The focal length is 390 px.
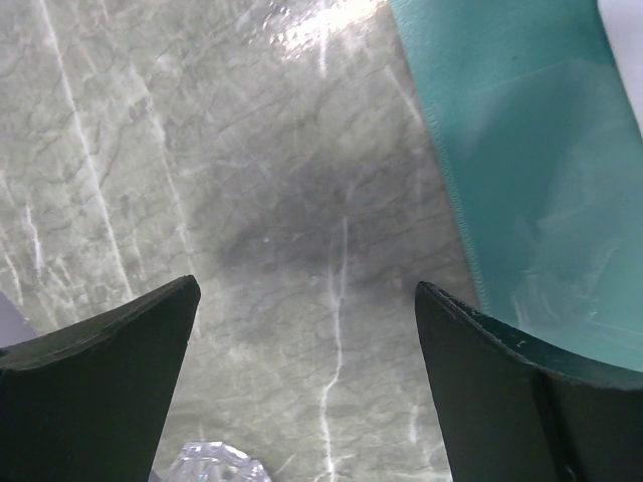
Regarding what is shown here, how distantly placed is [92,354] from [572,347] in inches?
6.26

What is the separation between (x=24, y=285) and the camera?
0.208 m

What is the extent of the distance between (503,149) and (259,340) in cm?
13.1

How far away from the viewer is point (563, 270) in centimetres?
13.5

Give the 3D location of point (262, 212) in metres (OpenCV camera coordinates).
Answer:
(-0.022, -0.012, 0.152)

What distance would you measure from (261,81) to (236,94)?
1.0 cm

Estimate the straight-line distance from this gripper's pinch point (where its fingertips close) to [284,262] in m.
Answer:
0.018

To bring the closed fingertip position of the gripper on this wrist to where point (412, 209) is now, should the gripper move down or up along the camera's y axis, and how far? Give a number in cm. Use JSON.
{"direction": "up", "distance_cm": 3.0}

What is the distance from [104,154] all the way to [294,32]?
0.092 meters

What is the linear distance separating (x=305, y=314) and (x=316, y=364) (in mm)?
29

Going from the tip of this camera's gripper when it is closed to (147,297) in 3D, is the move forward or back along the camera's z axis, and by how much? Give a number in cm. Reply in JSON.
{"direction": "back", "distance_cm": 2.8}

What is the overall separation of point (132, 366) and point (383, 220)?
9.2cm

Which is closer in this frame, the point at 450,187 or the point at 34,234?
the point at 450,187

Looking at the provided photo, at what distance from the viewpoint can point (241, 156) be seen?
0.143m

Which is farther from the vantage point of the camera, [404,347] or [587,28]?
[404,347]

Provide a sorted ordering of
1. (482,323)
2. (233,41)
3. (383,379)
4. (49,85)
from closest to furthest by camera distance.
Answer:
(482,323)
(233,41)
(49,85)
(383,379)

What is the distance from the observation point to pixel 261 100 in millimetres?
132

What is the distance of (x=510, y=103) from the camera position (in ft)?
0.377

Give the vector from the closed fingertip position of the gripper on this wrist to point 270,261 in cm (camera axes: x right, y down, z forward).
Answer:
(-1.4, -1.0, 1.3)

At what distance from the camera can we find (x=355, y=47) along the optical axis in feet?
0.387

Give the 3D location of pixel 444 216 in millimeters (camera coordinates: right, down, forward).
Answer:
(43, -9, 136)

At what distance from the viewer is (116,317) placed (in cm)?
10.1

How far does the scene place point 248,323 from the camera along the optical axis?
0.596 feet

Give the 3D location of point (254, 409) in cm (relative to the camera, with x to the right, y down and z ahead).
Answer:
(-3.5, 8.9, 21.1)

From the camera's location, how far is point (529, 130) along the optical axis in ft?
0.384

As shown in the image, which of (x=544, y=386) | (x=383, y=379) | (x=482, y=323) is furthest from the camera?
(x=383, y=379)
